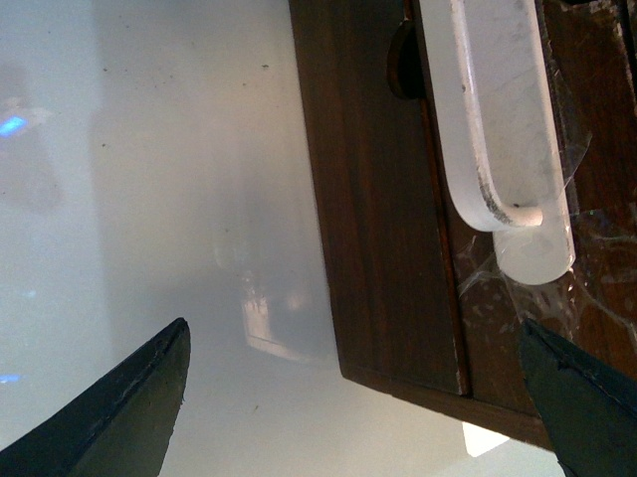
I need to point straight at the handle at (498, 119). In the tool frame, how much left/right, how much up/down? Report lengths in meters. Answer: To line the gripper up with the handle at (498, 119) in its own frame, it should move 0.057m right and 0.037m up.
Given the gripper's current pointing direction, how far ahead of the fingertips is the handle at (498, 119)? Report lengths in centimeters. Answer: Measured along the approach axis, the fingertips are short of the handle at (498, 119) by 7.0cm.
